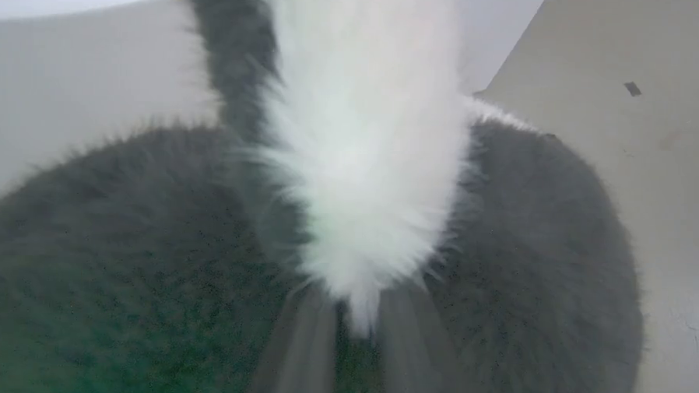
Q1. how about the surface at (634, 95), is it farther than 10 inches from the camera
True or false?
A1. true

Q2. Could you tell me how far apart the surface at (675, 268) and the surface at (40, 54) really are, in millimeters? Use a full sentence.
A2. A straight line from the surface at (675, 268) to the surface at (40, 54) would be 585 millimeters long.

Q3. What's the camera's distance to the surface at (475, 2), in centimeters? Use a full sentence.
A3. The z-distance from the camera to the surface at (475, 2) is 28.7 centimeters.

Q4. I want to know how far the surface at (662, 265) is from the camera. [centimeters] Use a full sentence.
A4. The z-distance from the camera to the surface at (662, 265) is 39.9 centimeters.

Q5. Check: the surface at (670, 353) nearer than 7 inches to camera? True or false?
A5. false

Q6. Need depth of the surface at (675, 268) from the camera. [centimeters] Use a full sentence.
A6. The estimated depth of the surface at (675, 268) from the camera is 39.8 centimeters.

